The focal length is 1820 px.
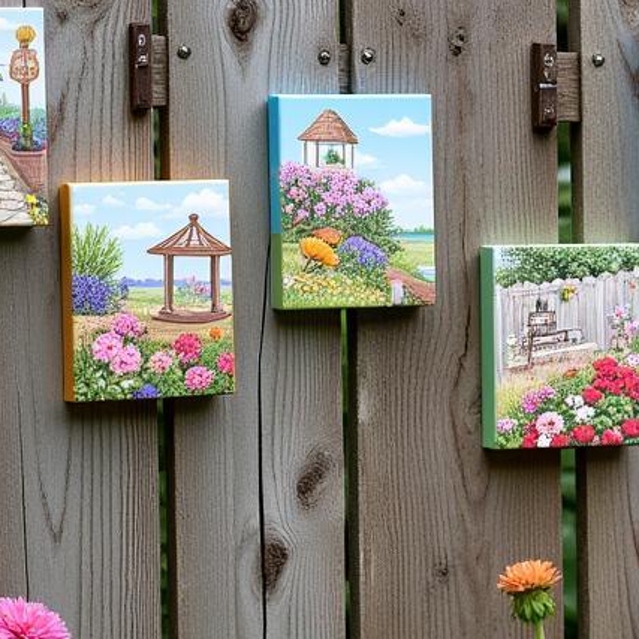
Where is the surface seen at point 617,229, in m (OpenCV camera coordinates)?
(0.49, -0.15, 2.99)

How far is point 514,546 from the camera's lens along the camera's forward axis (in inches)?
117

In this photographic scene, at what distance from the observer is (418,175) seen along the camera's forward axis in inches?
112

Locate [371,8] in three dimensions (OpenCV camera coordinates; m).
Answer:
(0.08, -0.49, 2.87)

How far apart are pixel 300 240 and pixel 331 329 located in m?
0.17

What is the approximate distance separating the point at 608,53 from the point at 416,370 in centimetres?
62

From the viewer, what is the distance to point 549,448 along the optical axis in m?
2.93

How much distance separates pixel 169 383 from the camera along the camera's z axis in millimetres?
2701

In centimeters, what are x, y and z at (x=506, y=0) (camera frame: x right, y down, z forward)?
(30, -52, 295)

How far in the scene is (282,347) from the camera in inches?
112

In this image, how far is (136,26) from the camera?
2.74m

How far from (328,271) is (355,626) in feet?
1.87

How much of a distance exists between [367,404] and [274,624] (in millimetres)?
371

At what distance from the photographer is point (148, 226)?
8.83 feet

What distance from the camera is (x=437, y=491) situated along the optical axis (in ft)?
9.53

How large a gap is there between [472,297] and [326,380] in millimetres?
276

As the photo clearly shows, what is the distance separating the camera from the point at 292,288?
278 cm

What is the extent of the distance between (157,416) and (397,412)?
0.38 m
